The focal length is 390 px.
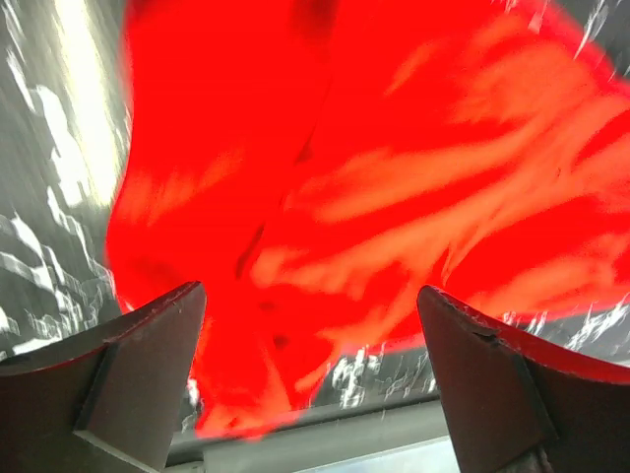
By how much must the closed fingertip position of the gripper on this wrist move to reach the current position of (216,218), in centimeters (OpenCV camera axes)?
(-5.7, -3.2, 7.8)

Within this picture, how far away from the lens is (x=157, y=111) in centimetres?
18.3

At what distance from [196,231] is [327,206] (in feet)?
0.263

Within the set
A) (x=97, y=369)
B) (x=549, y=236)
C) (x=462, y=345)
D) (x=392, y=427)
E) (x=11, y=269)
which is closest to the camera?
(x=97, y=369)

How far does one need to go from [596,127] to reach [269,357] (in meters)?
0.286

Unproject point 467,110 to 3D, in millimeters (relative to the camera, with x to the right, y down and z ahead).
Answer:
(90, -77, 228)

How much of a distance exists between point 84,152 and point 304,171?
113mm

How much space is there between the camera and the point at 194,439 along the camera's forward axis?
40.0cm

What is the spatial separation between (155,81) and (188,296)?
0.358 feet

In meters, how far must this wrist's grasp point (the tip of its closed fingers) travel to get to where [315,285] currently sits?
0.119

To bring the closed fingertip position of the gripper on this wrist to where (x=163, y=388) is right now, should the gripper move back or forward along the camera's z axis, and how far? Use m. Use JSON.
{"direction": "back", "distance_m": 0.044}

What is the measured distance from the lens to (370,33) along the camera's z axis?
0.187 meters

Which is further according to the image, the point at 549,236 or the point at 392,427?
the point at 392,427

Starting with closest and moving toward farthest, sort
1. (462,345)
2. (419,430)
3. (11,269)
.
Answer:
(462,345) → (11,269) → (419,430)

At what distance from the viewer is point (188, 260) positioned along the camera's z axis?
23.6 centimetres

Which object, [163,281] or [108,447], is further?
[163,281]

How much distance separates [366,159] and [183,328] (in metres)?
0.149

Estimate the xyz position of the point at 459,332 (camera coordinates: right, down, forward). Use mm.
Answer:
(39, 25, 105)

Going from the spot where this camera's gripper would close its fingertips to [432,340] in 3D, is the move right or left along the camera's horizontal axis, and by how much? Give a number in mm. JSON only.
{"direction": "right", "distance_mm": 41}

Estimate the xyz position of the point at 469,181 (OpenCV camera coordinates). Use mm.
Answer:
(103, -39, 257)

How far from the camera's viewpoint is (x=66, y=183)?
194mm

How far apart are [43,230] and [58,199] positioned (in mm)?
23

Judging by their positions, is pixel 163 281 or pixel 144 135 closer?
pixel 144 135

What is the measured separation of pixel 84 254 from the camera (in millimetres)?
222

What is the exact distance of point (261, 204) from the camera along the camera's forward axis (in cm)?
22.9

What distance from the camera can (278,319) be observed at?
0.280m

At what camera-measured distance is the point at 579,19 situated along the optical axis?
0.697 ft
